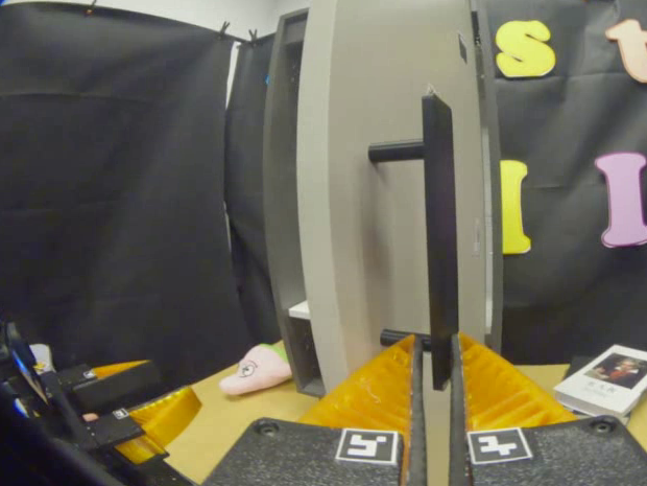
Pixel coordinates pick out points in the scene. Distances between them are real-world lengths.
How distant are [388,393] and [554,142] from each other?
0.925 meters

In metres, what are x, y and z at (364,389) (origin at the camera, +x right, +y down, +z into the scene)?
(0.010, 0.058, 0.107)

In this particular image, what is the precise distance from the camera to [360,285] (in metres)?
0.157

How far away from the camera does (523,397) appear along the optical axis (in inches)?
3.17

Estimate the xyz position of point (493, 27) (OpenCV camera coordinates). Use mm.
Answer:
(470, -763, 733)

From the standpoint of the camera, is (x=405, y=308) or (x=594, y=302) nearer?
(x=405, y=308)

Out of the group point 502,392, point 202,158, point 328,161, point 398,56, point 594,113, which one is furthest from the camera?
point 202,158

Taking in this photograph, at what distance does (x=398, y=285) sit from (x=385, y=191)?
62mm

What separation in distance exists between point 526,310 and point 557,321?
0.104 metres

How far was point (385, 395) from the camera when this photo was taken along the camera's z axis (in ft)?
0.329

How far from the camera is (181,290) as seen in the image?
0.955 meters

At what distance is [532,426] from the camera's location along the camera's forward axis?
62 millimetres

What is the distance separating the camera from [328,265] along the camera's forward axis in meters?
0.143

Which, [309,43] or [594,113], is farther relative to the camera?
[594,113]

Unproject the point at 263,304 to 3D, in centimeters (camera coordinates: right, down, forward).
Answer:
(-21.6, 23.9, 113.4)

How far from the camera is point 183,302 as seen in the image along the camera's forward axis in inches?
37.56

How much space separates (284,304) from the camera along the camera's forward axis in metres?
0.434

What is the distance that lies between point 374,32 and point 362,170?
99 mm

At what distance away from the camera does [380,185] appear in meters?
0.171

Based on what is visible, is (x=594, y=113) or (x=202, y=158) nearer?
(x=594, y=113)

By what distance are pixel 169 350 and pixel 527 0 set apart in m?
1.660

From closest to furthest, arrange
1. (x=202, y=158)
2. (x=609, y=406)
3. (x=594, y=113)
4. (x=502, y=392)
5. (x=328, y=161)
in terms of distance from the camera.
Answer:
(x=502, y=392)
(x=328, y=161)
(x=609, y=406)
(x=594, y=113)
(x=202, y=158)

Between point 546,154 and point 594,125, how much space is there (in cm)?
17.4
